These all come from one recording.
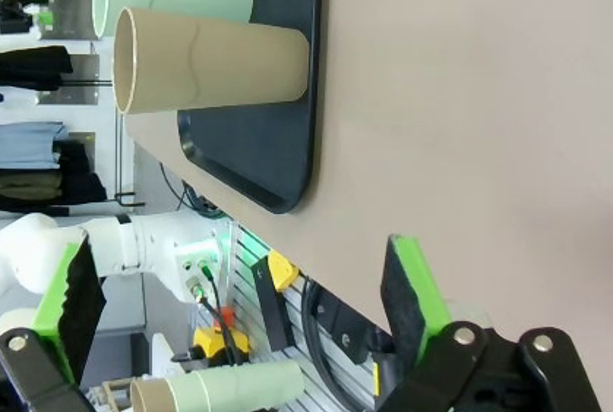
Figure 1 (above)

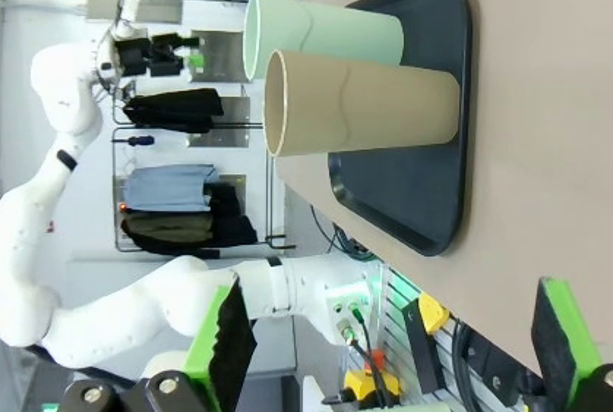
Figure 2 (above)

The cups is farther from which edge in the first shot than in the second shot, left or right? right
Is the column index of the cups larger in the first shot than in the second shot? no
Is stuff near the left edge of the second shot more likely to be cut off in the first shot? yes
